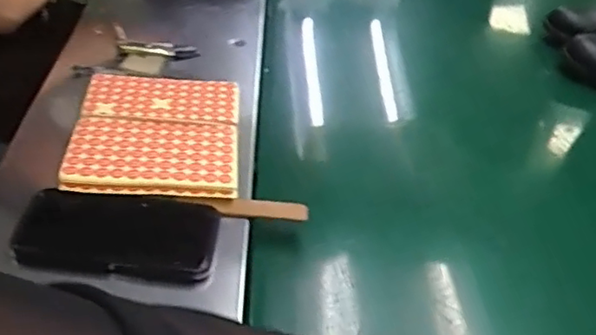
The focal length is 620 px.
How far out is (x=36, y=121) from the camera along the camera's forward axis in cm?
98.9

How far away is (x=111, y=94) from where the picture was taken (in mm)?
653

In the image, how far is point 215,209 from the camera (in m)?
0.564

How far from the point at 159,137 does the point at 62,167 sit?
3.94 inches

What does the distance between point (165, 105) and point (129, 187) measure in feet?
0.407

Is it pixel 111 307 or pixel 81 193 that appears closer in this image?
pixel 111 307

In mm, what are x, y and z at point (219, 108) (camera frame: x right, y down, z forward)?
(-83, -61, 648)

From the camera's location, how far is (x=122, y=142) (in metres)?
0.603

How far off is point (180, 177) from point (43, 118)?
0.516m

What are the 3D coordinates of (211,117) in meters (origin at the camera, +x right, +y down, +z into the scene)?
(-0.090, -0.051, 0.639)

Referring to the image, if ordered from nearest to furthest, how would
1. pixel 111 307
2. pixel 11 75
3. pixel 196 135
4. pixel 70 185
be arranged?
pixel 111 307 < pixel 70 185 < pixel 196 135 < pixel 11 75

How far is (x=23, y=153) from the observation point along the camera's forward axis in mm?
1034

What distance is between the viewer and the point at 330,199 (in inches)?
51.30

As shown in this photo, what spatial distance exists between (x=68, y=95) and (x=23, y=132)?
13.2 centimetres

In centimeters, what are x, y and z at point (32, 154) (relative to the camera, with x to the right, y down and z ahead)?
(-45.0, -2.3, 103.6)

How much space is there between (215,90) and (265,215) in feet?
0.554

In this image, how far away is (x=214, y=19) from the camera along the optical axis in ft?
3.735

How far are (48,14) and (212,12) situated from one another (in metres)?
0.292

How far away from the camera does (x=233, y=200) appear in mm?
569

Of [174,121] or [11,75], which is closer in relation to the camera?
[174,121]

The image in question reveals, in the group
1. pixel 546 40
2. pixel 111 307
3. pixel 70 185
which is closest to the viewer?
pixel 111 307

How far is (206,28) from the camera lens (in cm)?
120.5

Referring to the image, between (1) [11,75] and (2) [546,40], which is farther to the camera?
(2) [546,40]
